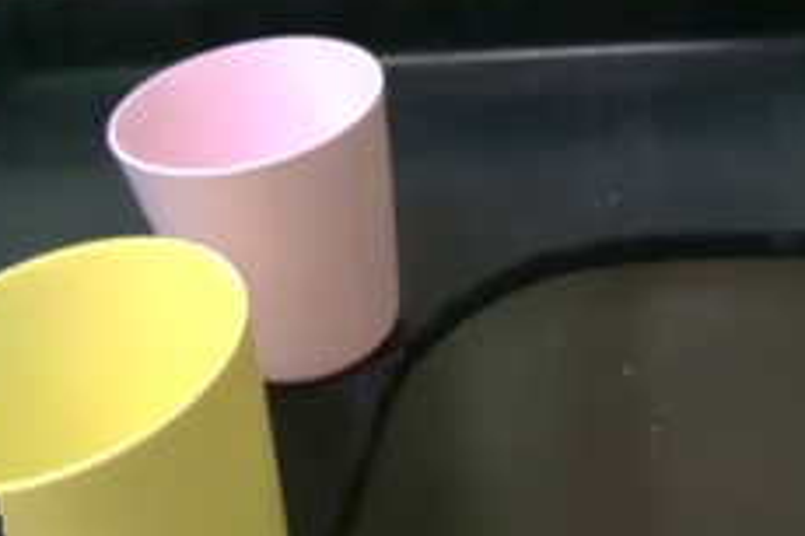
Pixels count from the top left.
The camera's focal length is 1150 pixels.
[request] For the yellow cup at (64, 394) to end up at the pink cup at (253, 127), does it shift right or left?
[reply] right
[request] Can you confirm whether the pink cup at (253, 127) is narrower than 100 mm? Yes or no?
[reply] Yes
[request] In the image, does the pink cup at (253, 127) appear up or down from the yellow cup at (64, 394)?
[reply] up
